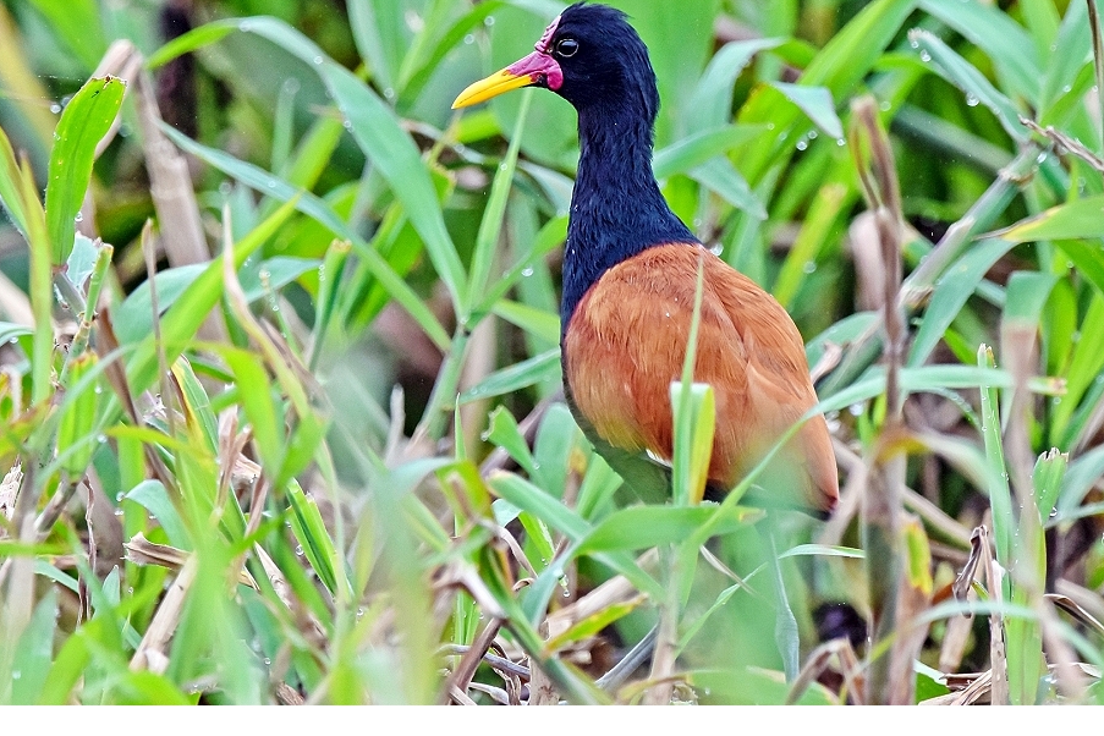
| the bird at x=658, y=290 distance from lens | 579 mm |
